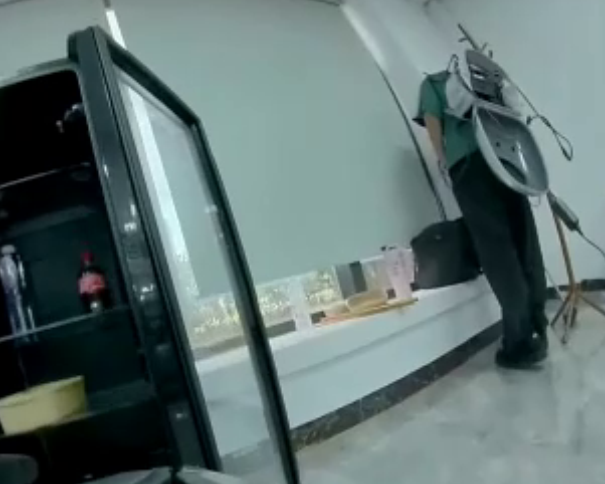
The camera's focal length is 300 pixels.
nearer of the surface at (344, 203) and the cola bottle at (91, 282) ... the cola bottle at (91, 282)
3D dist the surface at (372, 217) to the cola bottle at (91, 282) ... 1479 millimeters
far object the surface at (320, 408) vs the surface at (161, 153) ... the surface at (320, 408)
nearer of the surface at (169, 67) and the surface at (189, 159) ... the surface at (189, 159)
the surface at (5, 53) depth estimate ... 948 millimeters
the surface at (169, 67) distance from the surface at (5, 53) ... 830 millimeters
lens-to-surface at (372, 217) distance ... 1739 millimeters
